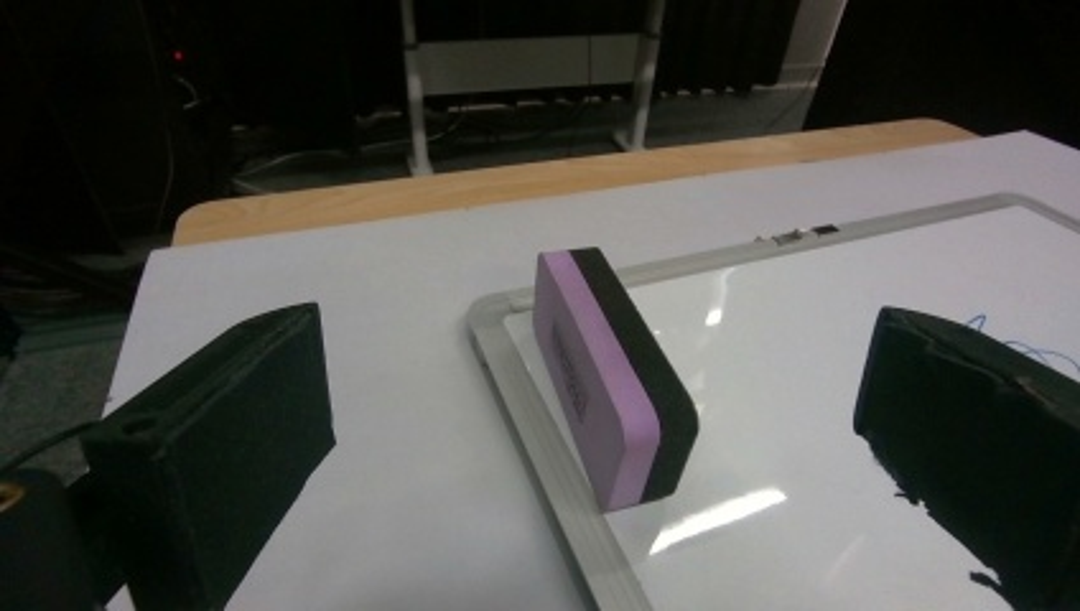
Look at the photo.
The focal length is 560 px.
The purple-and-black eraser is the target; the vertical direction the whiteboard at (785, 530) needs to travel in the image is up.
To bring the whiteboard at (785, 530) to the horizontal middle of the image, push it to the left.
